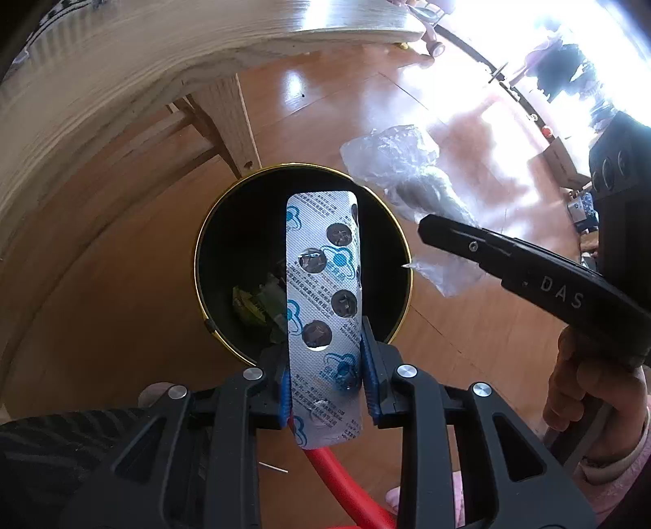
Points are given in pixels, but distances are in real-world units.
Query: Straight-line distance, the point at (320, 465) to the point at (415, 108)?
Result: About 1262 mm.
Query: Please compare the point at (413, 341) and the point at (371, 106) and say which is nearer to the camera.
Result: The point at (413, 341).
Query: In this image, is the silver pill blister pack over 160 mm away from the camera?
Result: Nope.
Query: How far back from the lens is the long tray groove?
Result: I don't see a long tray groove.
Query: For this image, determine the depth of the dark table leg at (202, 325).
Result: I don't see the dark table leg anywhere in the frame.
